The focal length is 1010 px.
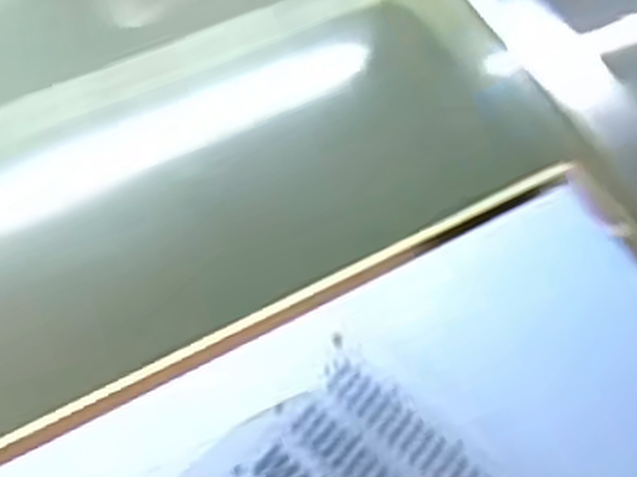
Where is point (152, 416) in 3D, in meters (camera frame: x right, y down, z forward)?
(-0.079, 0.085, 0.483)

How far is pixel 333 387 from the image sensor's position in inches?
18.00

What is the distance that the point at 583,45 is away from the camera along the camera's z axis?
590 millimetres

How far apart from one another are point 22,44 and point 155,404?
397 mm

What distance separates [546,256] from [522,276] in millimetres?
15

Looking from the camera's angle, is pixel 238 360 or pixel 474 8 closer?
pixel 238 360

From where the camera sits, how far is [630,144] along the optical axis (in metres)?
0.562

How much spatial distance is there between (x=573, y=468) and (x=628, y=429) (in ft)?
0.102

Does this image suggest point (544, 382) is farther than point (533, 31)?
No

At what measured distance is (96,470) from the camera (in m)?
0.461

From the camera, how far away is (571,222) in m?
0.510

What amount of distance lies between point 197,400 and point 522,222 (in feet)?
0.596

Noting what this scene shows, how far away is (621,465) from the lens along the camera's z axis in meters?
0.489

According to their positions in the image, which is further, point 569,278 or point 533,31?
point 533,31

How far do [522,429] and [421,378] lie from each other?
0.051 metres

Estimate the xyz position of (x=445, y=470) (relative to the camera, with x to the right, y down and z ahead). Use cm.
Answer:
(5.1, 9.5, 43.0)

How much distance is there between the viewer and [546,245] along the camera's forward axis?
510 mm

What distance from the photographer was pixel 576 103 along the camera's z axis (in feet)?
1.895

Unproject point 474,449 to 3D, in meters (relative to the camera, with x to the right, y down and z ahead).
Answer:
(0.072, 0.098, 0.491)

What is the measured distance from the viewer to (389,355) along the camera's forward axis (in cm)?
51.0

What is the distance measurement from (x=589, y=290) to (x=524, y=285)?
0.097 feet
